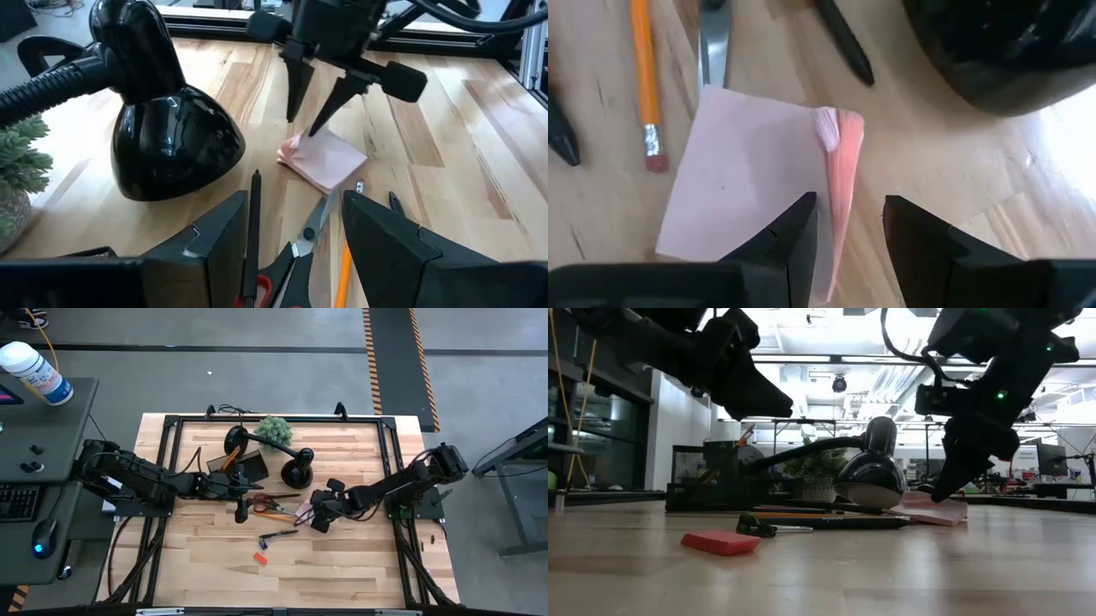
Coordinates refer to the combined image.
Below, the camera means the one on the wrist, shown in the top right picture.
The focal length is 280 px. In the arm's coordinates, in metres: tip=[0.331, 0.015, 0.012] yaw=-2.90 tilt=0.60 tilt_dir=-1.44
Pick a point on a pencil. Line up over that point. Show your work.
Pencil: pixel (643, 69)
Spot straight below the gripper: (847, 203)
Offset right in the picture ≈ -0.097 m
Offset up in the picture ≈ 0.061 m
Picture right, in the arm's axes = (cos(yaw), sin(yaw)) = (cos(-2.90), sin(-2.90)) = (-0.971, -0.239)
Picture up, in the arm's axes = (-sin(yaw), cos(yaw)) = (0.239, -0.971)
Move = offset right × picture right + offset up × picture up = -0.097 × (-0.971, -0.239) + 0.061 × (0.239, -0.971) = (0.109, -0.036) m
Target = tip + move = (0.331, 0.015) + (0.109, -0.036) = (0.440, -0.021) m
Distance to move = √(0.109² + (-0.036)²) = 0.115 m
Lined up already (within 0.02 m)? 0.115 ≥ 0.02, so no
